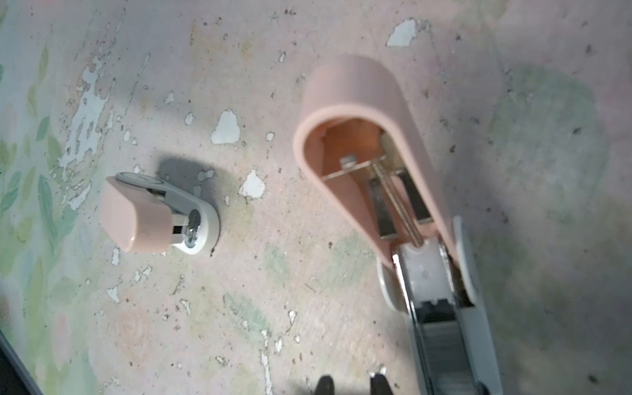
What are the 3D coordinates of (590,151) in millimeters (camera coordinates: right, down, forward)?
(85, -13, 85)

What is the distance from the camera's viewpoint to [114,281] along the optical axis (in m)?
0.223

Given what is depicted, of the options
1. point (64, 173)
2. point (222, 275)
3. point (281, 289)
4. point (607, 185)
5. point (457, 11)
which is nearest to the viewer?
point (607, 185)

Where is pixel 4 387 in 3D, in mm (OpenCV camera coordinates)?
(-271, 156, 284)

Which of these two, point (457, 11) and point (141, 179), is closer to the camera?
point (457, 11)

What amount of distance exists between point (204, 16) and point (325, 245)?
0.144 metres

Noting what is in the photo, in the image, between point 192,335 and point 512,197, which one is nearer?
point 512,197

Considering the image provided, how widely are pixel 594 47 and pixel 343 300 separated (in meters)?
0.119

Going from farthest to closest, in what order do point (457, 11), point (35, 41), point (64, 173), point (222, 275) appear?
point (35, 41) → point (64, 173) → point (222, 275) → point (457, 11)

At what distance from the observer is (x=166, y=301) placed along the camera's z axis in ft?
0.627

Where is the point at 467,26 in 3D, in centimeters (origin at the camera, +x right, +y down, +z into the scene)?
(5.6, -5.8, 10.8)

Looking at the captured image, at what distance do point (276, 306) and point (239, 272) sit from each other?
0.092ft

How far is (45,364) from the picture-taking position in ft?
0.895

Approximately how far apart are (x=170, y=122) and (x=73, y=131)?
0.122m

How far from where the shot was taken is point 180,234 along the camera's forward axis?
162 millimetres

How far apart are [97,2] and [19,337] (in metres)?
0.285

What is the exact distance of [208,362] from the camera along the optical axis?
0.168 metres

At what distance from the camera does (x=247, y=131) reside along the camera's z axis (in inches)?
6.42

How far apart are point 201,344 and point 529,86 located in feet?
0.627

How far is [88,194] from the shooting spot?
247 millimetres

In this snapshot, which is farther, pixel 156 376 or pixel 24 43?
pixel 24 43

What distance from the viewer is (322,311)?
0.132m

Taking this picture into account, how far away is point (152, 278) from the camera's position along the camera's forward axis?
20.0 cm
